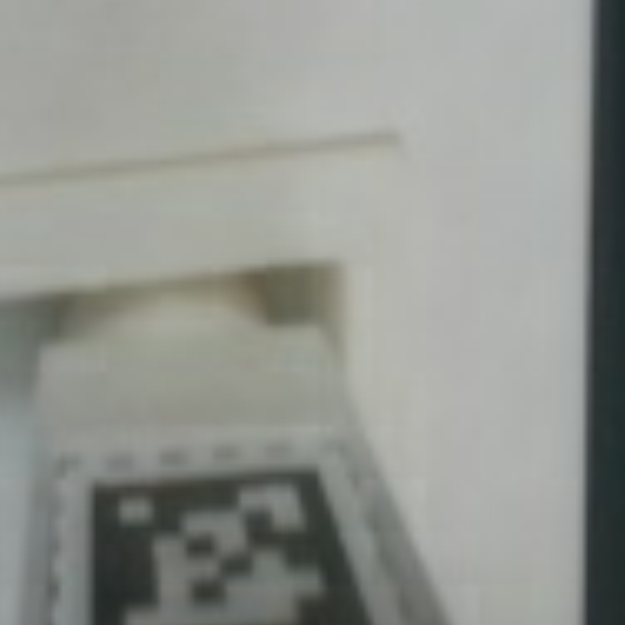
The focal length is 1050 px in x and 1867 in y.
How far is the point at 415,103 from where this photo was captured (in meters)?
0.113

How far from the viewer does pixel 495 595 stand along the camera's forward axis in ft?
0.403

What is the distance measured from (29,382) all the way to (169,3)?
4.4 centimetres

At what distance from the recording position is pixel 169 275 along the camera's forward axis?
112 millimetres

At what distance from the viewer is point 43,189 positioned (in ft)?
0.355

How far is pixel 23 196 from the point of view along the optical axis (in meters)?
0.108

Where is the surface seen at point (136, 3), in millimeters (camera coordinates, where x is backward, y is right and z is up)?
(-106, -18, 18)

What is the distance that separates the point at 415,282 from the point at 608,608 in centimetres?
5.8

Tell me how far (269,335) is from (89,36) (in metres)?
0.027

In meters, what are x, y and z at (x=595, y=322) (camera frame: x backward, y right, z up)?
(-0.151, 0.038, -0.001)

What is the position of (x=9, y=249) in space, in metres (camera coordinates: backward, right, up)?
(-0.108, -0.032, 0.004)

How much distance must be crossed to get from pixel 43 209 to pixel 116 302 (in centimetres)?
1.1

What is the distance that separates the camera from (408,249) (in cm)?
11.5

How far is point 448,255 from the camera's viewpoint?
11.6cm

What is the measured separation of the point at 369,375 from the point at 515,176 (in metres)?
0.020

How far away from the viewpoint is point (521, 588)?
0.403 feet

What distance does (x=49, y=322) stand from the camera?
0.136 m

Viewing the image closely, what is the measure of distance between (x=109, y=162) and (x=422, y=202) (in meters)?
0.033
